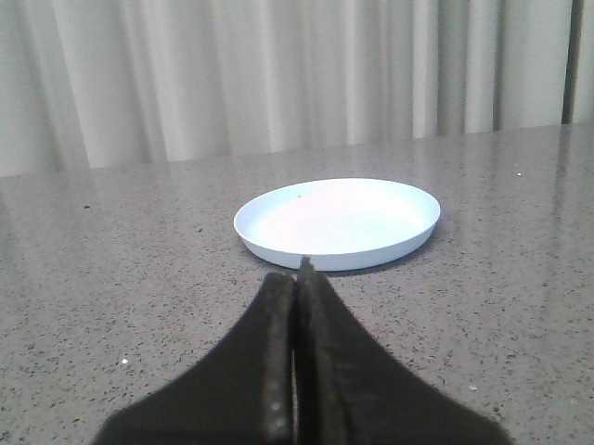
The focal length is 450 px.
**What's the z-distance of the spot at pixel (114, 242) from the camera? Tell me briefly.**
That's 44.5 cm.

**From this vantage point, how far off is the spot at pixel (301, 412)? Tell me briefly.**
It's 9.3 cm away.

**Work out how far the spot at pixel (301, 412) is from the spot at pixel (426, 70). Tell me briefly.**
My estimate is 70.0 cm.

**Estimate, in the real 3D scene, the distance from the spot at pixel (358, 57) to the spot at pixel (559, 71). Tell me briefly.**
Close to 31.9 cm.

**Give me the direct distance from the spot at pixel (114, 242) to the spot at pixel (209, 30). Tell me briefly.**
Best guess: 40.7 cm.

